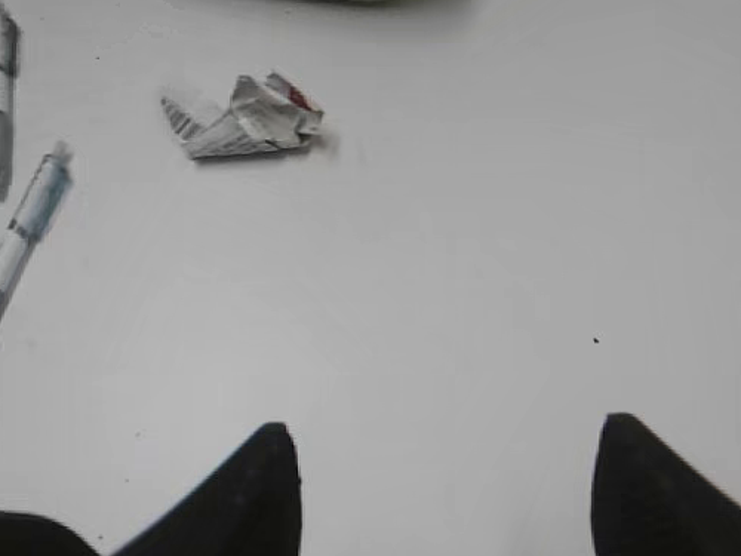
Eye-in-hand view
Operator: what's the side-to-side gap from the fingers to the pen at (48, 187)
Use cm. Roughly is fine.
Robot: 20 centimeters left
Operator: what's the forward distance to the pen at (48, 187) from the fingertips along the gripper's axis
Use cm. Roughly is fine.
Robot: ~27 centimeters
